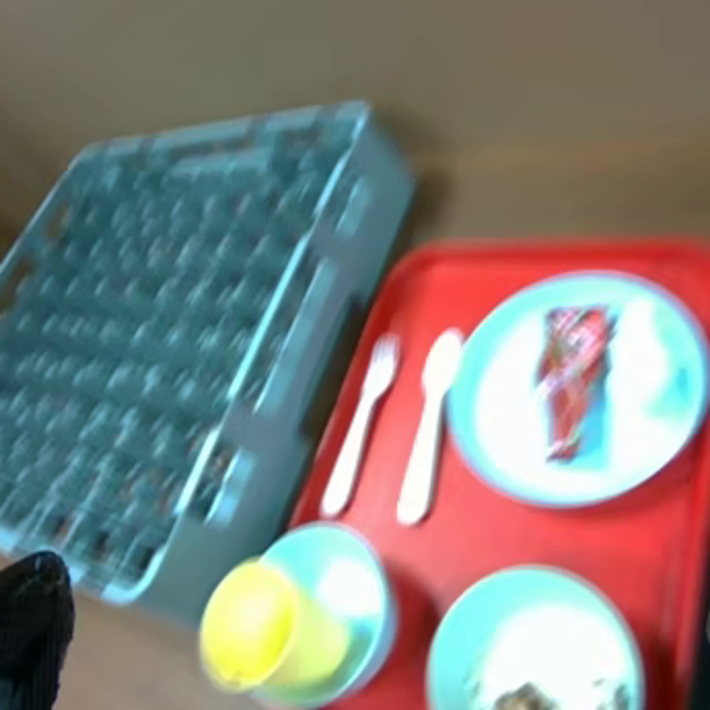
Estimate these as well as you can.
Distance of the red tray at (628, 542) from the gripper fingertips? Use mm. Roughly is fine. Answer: The red tray is 380 millimetres away.
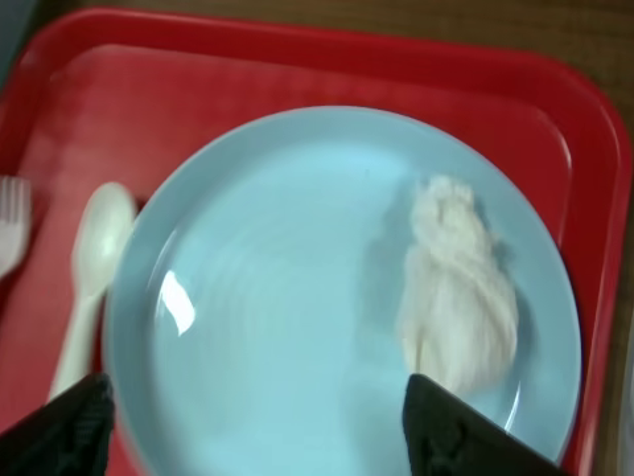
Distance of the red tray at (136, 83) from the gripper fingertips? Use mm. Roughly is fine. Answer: The red tray is 196 millimetres away.
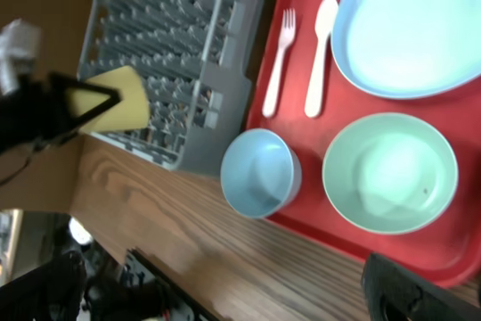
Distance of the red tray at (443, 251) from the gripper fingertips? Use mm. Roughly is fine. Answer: The red tray is 288 millimetres away.
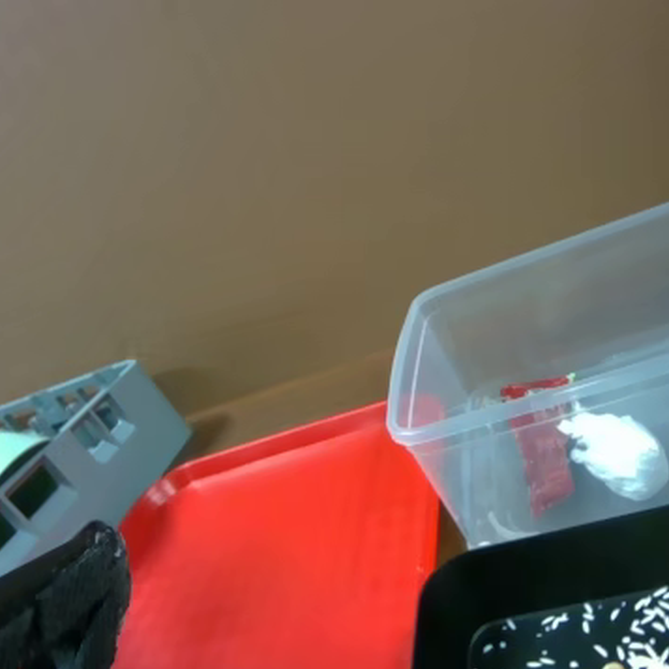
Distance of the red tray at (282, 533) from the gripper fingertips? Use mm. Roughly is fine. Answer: The red tray is 370 millimetres away.
